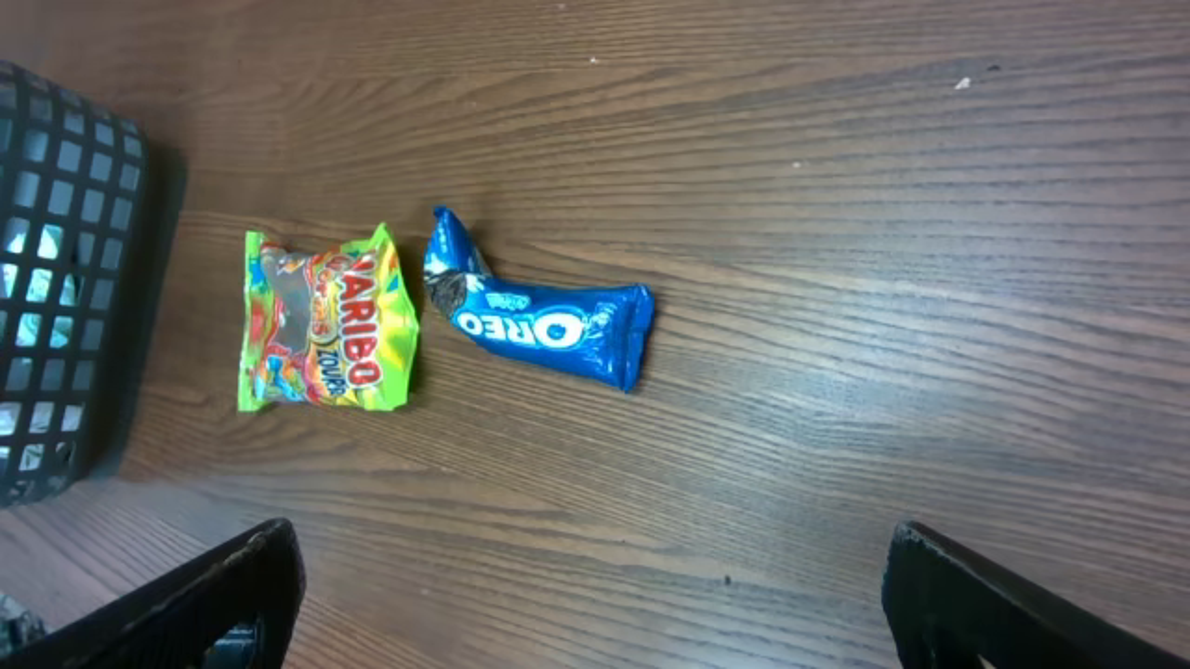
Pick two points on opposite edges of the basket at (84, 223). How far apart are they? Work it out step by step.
Physical size ≈ 32.1 cm
Edge pixels: (90, 103), (90, 469)
Size in the image = 469 - 103 = 366 px
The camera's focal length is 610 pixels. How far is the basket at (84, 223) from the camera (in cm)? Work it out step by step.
Distance from the camera = focal length * physical size / size in the image = 610 * 32.1 / 366 = 53.5 cm
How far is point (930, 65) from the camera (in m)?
0.313
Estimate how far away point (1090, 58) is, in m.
0.283
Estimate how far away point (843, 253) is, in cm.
32.0
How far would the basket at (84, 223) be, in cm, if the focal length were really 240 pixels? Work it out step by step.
Distance from the camera = focal length * physical size / size in the image = 240 * 32.1 / 366 = 21.0 cm
